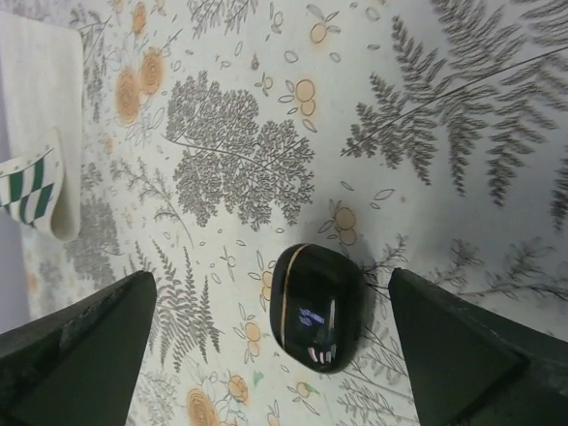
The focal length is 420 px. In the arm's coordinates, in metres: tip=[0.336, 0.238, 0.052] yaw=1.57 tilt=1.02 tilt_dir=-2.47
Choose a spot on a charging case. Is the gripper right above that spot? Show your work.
Charging case: pixel (316, 307)
Where the gripper would land: (320, 267)
Gap right in the image ≈ 0.001 m
Gap up in the image ≈ -0.015 m
Image right, in the arm's axes = (cos(yaw), sin(yaw)) = (cos(1.57), sin(1.57)) = (0.001, 1.000)
Image up, in the arm's axes = (-sin(yaw), cos(yaw)) = (-1.000, 0.001)
Move = gap right · image right + gap up · image up = 0.001 · (0.001, 1.000) + (-0.015) · (-1.000, 0.001) = (0.015, 0.001) m
New position = tip + move = (0.336, 0.238) + (0.015, 0.001) = (0.351, 0.239) m
Distance to move = √(0.015² + 0.001²) = 0.015 m
Lined up (within 0.02 m)? 0.015 < 0.02, so yes
